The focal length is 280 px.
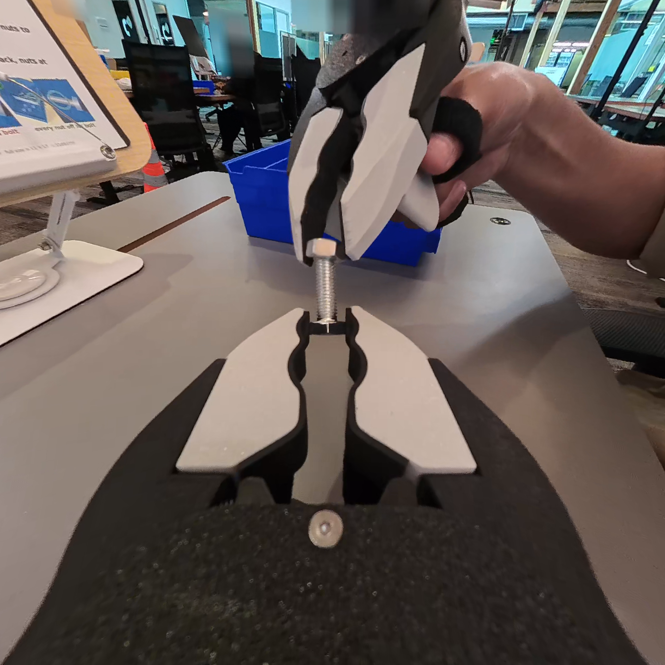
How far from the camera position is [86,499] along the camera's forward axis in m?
0.170

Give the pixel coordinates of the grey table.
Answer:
(468, 322)

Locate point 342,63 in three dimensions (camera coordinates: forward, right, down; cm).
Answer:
(15.3, 0.5, -14.6)

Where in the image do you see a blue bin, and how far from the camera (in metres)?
[263,198], 0.386 metres

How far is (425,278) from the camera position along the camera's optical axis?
36.9cm

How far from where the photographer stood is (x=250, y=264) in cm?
38.3

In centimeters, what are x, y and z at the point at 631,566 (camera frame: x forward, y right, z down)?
(15.6, 16.2, 12.7)

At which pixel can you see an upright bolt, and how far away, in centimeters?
(324, 286), 12.2 centimeters

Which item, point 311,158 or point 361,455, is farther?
point 311,158

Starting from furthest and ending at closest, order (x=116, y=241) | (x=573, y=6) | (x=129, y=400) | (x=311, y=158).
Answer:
1. (x=573, y=6)
2. (x=116, y=241)
3. (x=129, y=400)
4. (x=311, y=158)

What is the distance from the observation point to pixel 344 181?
0.514 feet

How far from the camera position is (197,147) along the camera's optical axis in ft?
8.067

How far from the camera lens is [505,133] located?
17.7 cm

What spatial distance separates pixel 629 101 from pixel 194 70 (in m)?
4.489

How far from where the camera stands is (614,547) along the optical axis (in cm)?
16.3

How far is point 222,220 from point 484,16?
740.8 cm

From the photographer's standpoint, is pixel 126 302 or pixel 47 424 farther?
pixel 126 302

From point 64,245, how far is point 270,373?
0.493 meters

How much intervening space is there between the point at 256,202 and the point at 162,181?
1.605 metres

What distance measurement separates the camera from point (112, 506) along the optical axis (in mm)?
56
